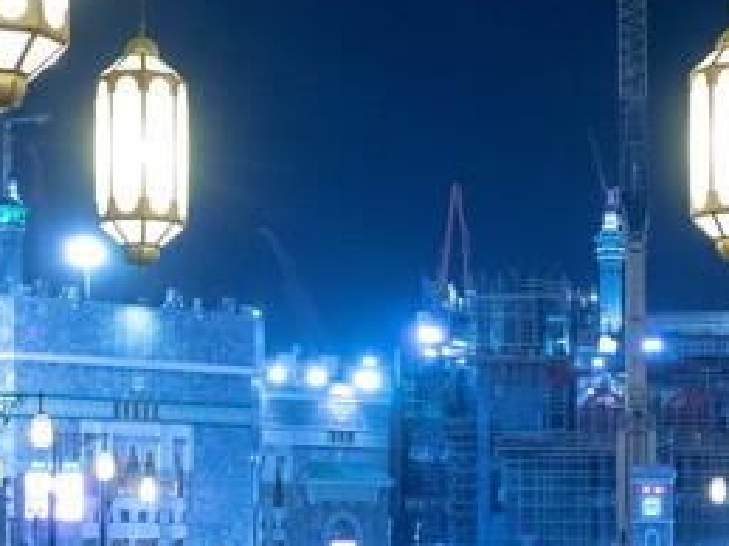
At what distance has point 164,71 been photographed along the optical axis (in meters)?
16.0

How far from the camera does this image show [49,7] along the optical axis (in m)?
10.7

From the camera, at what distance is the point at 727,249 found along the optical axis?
15.8 meters

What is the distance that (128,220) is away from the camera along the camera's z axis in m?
15.7

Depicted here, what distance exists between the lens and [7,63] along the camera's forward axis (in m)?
10.7

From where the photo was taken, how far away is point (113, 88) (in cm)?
1590

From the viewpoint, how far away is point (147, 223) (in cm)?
1568

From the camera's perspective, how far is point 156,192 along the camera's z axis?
15.7 meters
